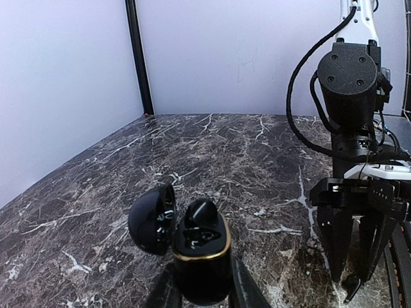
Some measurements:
Which is closest to the camera between point (11, 142) and the black charging case at pixel (200, 263)?
black charging case at pixel (200, 263)
What's the depth of the marble table at pixel (244, 147) in this frame? Give it in cm.
48.0
Point (184, 98) is less than 130 cm from camera, true? True or false?
True
Can you see whether point (317, 268) or point (114, 202) is farther from the camera?
point (114, 202)
whats closer to the camera point (128, 208) or point (359, 179)
point (359, 179)
depth from camera for point (107, 260)
Give it in cm.
24.3
